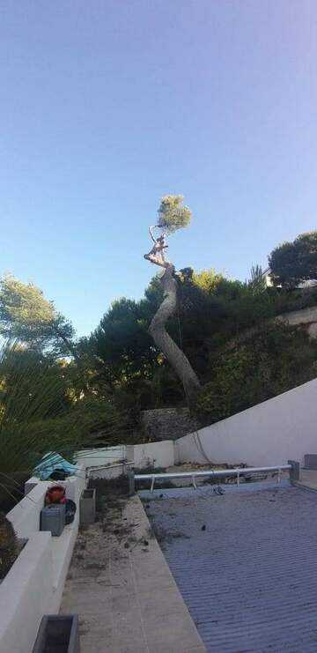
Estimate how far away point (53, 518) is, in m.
3.006
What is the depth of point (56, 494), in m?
3.293
